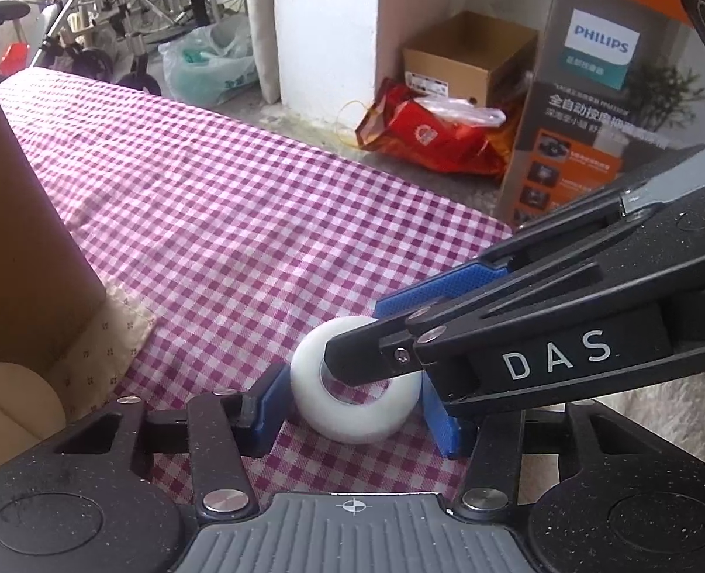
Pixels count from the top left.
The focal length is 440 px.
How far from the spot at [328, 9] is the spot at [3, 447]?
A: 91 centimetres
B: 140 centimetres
A
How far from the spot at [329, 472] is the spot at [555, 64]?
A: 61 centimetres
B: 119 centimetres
A
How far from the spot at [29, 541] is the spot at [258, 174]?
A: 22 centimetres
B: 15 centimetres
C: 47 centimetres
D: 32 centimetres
A
